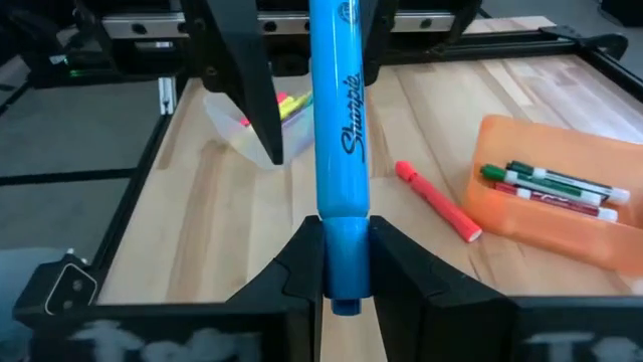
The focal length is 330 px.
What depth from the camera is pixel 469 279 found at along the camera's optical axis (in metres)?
0.07

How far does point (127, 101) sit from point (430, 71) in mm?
2132

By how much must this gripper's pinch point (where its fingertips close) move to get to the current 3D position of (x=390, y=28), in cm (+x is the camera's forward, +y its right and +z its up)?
(4.2, 2.2, 8.9)

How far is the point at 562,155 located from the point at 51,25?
776 mm

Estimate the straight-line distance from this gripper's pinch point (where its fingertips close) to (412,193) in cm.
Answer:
29.4

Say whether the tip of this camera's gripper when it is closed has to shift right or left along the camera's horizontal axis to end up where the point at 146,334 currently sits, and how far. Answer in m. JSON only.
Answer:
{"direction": "left", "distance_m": 0.030}

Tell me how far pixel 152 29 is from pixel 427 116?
0.42m

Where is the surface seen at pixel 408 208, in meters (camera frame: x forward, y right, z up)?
(0.371, 0.099, -0.032)

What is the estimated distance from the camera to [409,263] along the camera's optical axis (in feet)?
0.24

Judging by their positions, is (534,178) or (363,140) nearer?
(363,140)

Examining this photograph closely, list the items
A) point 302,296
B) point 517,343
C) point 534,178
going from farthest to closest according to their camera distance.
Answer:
point 534,178 → point 302,296 → point 517,343

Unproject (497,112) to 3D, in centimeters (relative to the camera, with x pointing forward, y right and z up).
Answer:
(49.2, 26.8, 10.3)

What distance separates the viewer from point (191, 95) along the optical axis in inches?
21.78

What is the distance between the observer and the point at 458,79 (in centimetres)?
56.0

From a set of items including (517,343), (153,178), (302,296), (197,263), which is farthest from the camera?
(153,178)

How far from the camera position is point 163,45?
170 millimetres

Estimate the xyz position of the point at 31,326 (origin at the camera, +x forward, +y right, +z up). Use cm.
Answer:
(25.1, -22.4, -11.3)

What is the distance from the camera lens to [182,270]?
324 millimetres

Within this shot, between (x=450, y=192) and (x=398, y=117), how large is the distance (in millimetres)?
155

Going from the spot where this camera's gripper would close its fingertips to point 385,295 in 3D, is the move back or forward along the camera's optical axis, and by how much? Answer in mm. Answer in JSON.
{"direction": "back", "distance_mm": 25}

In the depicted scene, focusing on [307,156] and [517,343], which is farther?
[307,156]

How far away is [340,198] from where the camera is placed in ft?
0.31

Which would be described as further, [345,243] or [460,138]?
[460,138]

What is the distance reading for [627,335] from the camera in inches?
1.44

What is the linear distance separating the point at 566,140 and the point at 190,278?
425 millimetres

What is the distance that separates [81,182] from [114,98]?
31.05 inches

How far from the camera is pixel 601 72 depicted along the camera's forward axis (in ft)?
1.84
